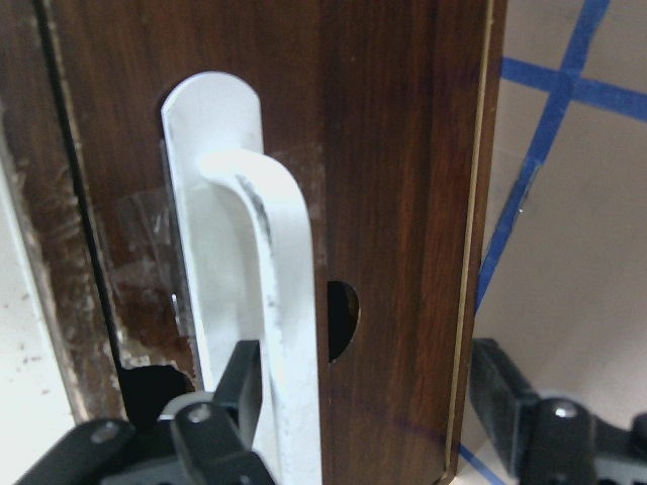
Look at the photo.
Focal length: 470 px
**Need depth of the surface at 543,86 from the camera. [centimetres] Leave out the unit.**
21.3

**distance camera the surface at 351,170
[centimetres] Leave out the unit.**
17.8

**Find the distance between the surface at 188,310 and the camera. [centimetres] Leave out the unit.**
14.4

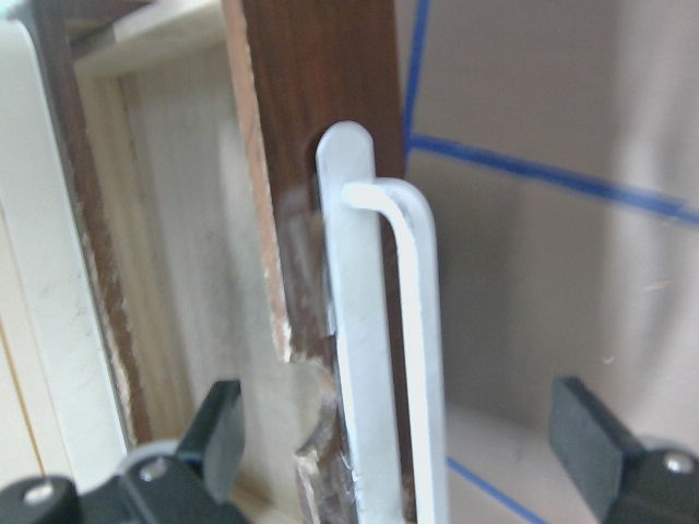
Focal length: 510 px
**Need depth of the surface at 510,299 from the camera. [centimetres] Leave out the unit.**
32.9

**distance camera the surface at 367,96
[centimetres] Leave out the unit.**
17.8

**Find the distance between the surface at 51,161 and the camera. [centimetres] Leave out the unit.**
22.6

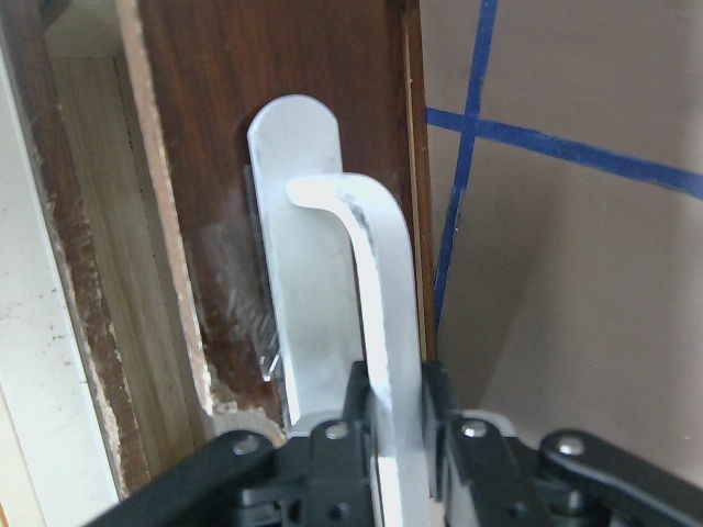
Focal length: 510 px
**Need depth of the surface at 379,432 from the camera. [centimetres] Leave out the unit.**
13.3

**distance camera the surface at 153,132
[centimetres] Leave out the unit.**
11.3

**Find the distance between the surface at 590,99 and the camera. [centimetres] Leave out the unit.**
23.3

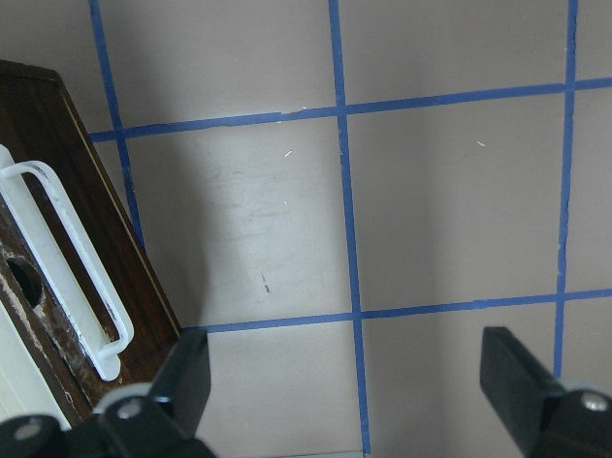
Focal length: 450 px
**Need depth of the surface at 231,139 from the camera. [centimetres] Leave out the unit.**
48.1

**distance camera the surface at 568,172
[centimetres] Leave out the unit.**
48.4

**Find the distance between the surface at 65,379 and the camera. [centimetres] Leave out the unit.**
32.5

